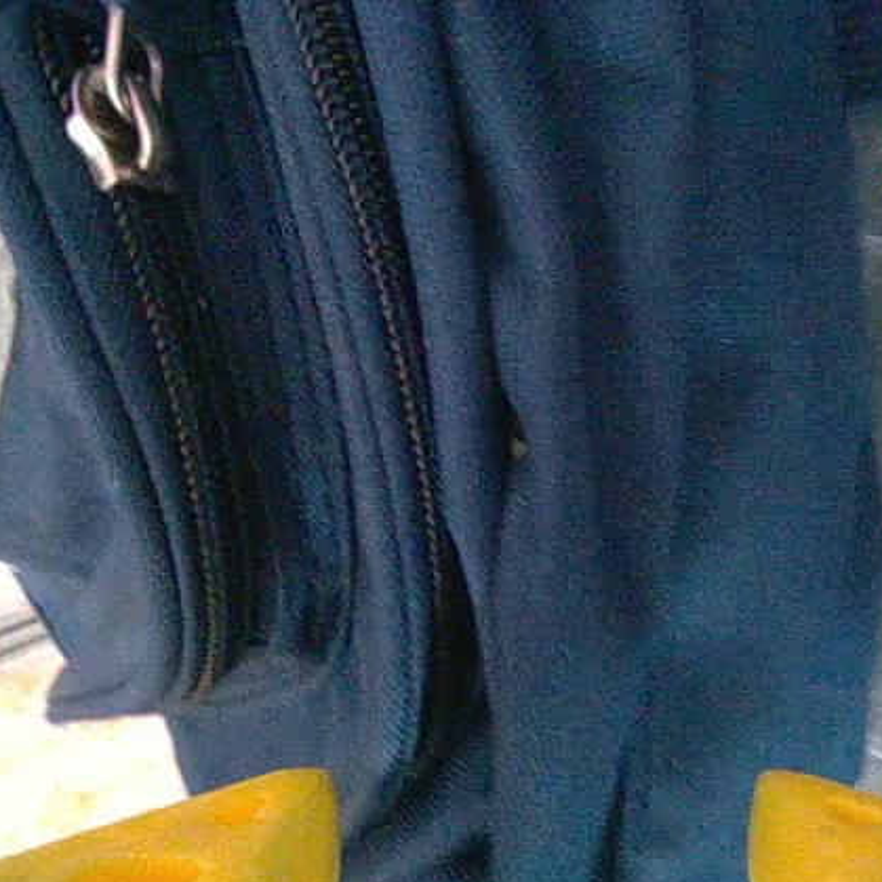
In the gripper's forward direction, the gap from the tips to the blue fabric at x=626, y=173 measures 36 millimeters.
Taken left-right from the claw, the blue fabric at x=626, y=173 is located 9 millimeters to the right.
